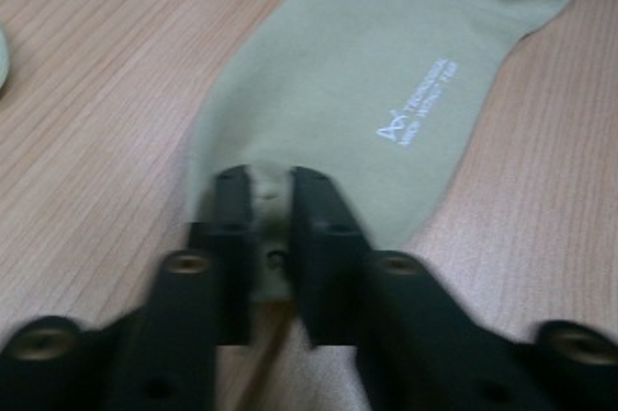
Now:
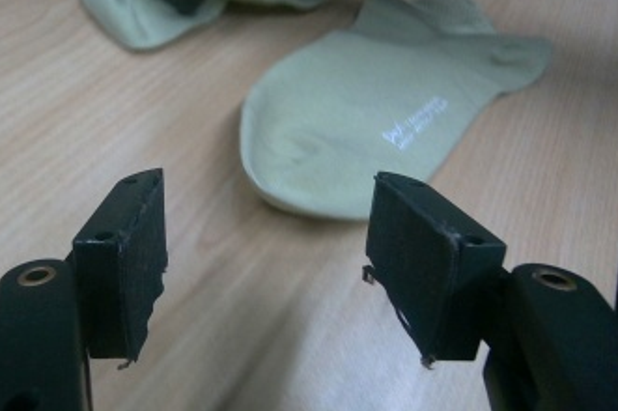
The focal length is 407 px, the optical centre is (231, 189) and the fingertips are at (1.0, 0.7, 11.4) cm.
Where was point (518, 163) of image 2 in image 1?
[543, 147]
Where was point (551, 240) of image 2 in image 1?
[598, 254]
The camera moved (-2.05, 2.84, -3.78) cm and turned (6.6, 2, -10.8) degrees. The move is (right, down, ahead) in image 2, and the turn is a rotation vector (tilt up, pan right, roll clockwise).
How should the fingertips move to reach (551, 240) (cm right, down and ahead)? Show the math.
In image 1: (598, 254)
Lens distortion: small
With the camera's turn undone = (598, 254) rotated by (-6.6, -2, 10.8) degrees = (562, 368)
Shift in y = 368 − 240 = 128 px
Pixels from centre = 368 − 189 = 179 px
Depth = (focal length × move down − pixels from centre × move ahead) / shift = (407 × 2.84 − 179 × (-3.78)) / 128 = (1155.88 − (-676.62)) / 128 = 1832.5 / 128 = 14.3 cm
Right of the camera ≈ 11.4 cm
Down from the camera ≈ 1.8 cm
From the fingertips = (right, down, depth) − fingertips = (11.4, 1.8, 14.3) − (1.0, 0.7, 11.4) = (10.4, 1.1, 2.9) cm
Between the fingers? no
